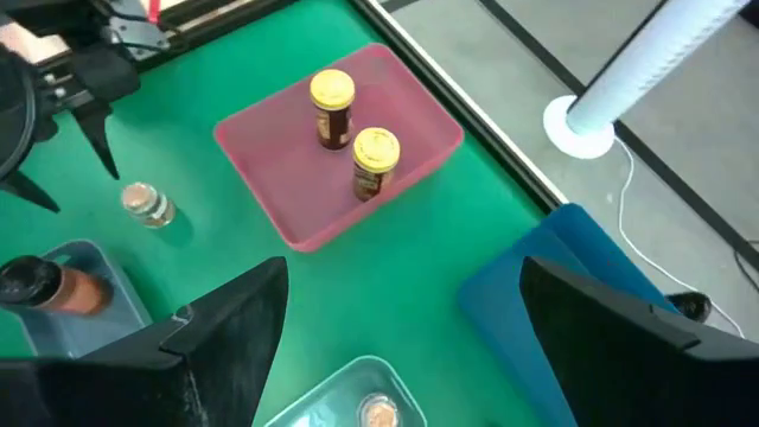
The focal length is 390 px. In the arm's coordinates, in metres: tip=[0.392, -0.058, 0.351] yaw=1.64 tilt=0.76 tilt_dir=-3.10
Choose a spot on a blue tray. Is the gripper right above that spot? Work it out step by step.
Blue tray: pixel (504, 297)
Going straight down, the gripper lands at: (379, 350)
Error right in the picture ≈ 0.155 m
Error up in the picture ≈ 0.062 m
Picture right, in the arm's axes = (cos(yaw), sin(yaw)) = (cos(1.64), sin(1.64)) = (-0.069, 0.998)
Picture up, in the arm's axes = (-sin(yaw), cos(yaw)) = (-0.998, -0.069)
Move = error right · picture right + error up · picture up = 0.155 · (-0.069, 0.998) + 0.062 · (-0.998, -0.069) = (-0.073, 0.150) m
Goal = tip + move = (0.392, -0.058) + (-0.073, 0.150) = (0.319, 0.092) m
Length of the move = √((-0.073)² + 0.150²) = 0.167 m
Lined up (within 0.02 m)? 0.167 ≥ 0.02, so no
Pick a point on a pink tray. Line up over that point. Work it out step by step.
Pink tray: pixel (285, 189)
Going straight down, the gripper lands at: (379, 350)
Error right in the picture ≈ -0.124 m
Error up in the picture ≈ 0.198 m
Picture right, in the arm's axes = (cos(yaw), sin(yaw)) = (cos(1.64), sin(1.64)) = (-0.069, 0.998)
Picture up, in the arm's axes = (-sin(yaw), cos(yaw)) = (-0.998, -0.069)
Move = error right · picture right + error up · picture up = -0.124 · (-0.069, 0.998) + 0.198 · (-0.998, -0.069) = (-0.189, -0.137) m
Goal = tip + move = (0.392, -0.058) + (-0.189, -0.137) = (0.203, -0.195) m
Length of the move = √((-0.189)² + (-0.137)²) = 0.233 m
Lined up before the move (within 0.02 m)? 0.233 ≥ 0.02, so no
